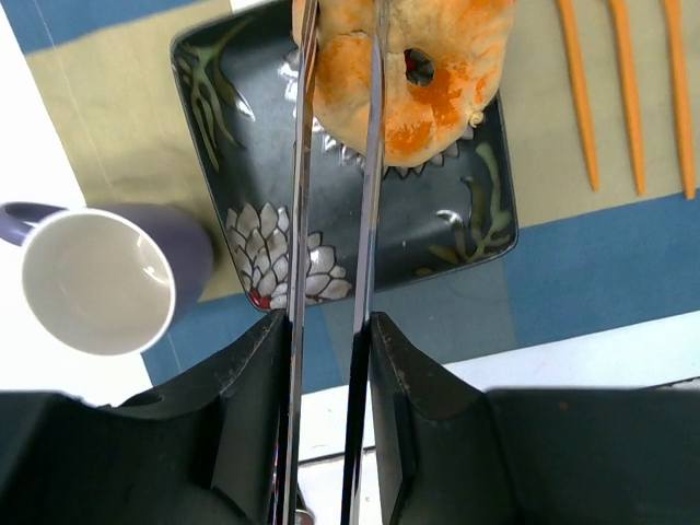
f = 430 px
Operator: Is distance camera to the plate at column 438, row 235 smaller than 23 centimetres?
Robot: No
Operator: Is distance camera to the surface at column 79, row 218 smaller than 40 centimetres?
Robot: Yes
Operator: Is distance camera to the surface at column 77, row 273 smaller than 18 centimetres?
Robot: No
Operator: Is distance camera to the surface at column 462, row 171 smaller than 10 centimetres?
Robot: No
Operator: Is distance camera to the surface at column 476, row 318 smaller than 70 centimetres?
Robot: Yes
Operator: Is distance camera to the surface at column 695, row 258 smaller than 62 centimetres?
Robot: Yes
